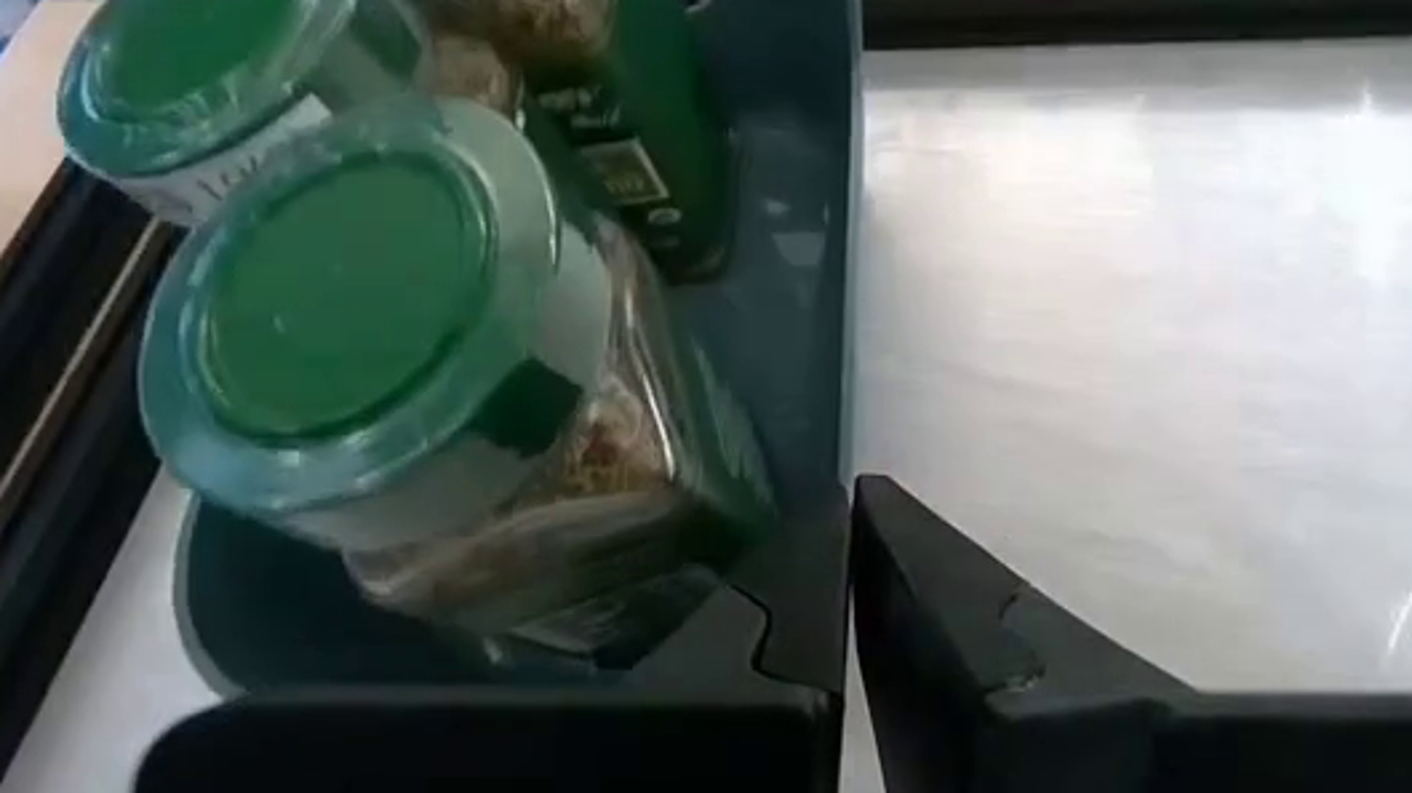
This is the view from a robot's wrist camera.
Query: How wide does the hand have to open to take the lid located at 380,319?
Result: 46 millimetres
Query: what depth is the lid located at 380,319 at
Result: Looks like 81 millimetres.
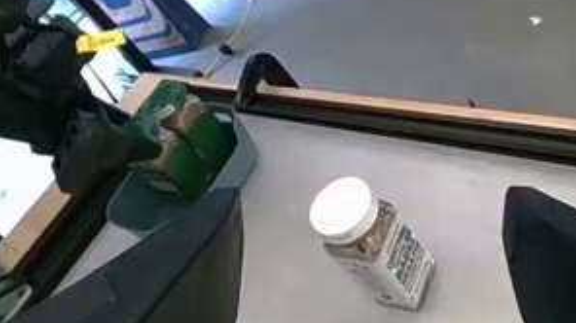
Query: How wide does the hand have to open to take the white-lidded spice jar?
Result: 48 millimetres
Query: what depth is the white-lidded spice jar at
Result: Looks like 407 millimetres.
